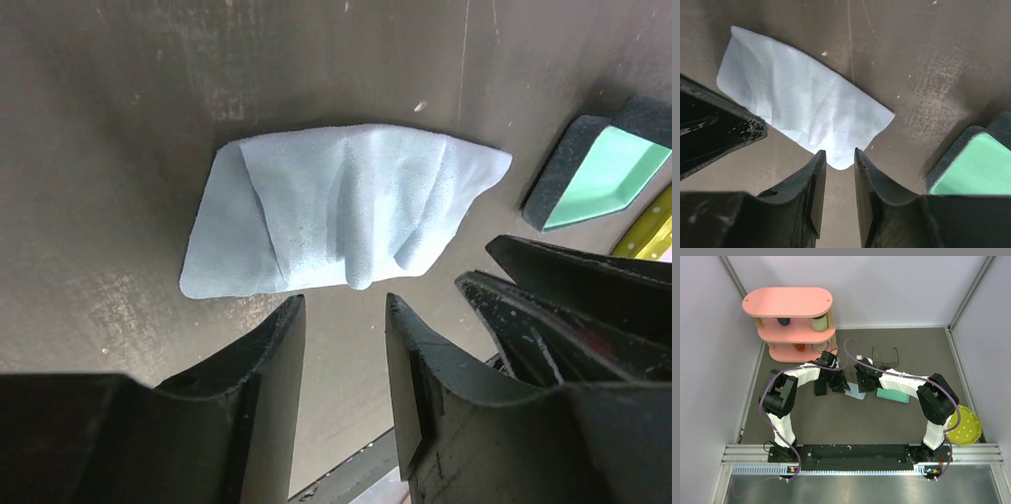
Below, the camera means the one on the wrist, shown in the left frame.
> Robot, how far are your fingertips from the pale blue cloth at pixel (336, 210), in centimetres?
3.4
